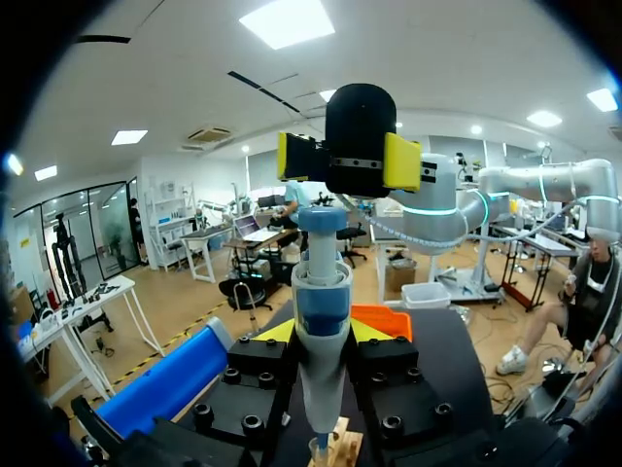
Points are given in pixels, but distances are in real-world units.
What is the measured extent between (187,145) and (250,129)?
1512 millimetres

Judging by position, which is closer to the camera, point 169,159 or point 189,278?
point 189,278

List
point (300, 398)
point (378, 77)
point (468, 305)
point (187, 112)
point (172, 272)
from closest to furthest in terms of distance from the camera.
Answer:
1. point (300, 398)
2. point (468, 305)
3. point (378, 77)
4. point (187, 112)
5. point (172, 272)

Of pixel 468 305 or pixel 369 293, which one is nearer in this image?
pixel 468 305

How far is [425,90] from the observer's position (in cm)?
206.1

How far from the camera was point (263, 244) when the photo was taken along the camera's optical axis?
78.78 inches

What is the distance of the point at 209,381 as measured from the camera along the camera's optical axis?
0.709 feet

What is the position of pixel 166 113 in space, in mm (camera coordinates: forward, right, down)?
(1854, -2177, -1836)

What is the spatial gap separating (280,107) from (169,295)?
3.419 metres

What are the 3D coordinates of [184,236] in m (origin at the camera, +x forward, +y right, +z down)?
(2.841, -2.228, -0.103)

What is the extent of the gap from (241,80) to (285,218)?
1834 mm

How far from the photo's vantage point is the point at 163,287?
8.820 feet

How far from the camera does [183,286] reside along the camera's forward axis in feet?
9.021

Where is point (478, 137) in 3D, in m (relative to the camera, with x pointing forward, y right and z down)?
(3.535, 3.969, -2.654)

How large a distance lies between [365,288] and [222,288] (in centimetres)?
173.5

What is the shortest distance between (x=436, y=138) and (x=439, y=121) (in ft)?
4.021

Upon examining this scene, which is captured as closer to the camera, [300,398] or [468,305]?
[300,398]

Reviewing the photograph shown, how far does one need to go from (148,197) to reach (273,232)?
3.442 metres

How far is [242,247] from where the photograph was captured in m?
1.893

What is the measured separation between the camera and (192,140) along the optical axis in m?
3.301

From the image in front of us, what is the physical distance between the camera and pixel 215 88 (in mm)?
1710

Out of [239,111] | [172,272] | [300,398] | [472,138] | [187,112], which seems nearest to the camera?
[300,398]

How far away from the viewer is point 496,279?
6.774 ft
